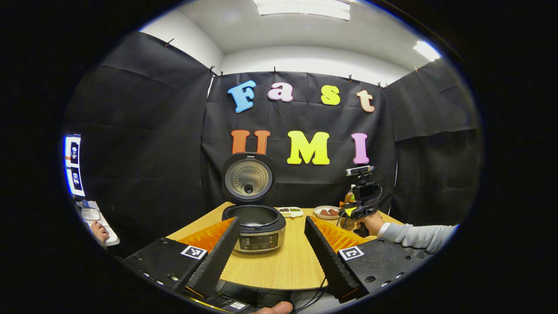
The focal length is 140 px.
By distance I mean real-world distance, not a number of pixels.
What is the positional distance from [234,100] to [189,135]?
519 mm

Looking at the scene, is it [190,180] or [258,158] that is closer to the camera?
[258,158]

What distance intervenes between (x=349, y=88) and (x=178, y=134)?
1.529 metres

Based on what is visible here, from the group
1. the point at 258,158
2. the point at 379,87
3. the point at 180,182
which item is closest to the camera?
the point at 258,158

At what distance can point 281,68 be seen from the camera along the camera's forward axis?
1.163m

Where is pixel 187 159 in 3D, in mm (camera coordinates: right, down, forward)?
(-682, 11, 903)

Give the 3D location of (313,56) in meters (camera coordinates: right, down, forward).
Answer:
(0.429, -1.369, 1.191)

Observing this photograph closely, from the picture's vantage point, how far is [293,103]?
3.509 ft

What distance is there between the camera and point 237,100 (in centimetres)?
108.8

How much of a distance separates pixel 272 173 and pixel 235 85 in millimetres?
1094

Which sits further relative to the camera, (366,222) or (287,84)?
(287,84)

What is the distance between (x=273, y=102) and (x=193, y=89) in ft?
2.380

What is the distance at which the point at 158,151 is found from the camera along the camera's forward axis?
670 millimetres

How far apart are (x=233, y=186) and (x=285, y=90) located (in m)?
1.004

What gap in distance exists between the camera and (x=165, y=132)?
709mm

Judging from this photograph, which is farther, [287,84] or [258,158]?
[287,84]

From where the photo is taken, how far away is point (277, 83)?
3.569 feet

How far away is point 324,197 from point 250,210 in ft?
2.140

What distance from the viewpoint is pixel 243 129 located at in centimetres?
106.1

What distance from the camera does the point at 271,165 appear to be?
52.1cm

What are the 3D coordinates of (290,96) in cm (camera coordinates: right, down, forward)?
(11.0, -59.9, 107.3)

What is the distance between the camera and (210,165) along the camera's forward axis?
1042mm

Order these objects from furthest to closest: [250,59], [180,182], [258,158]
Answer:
[250,59], [180,182], [258,158]
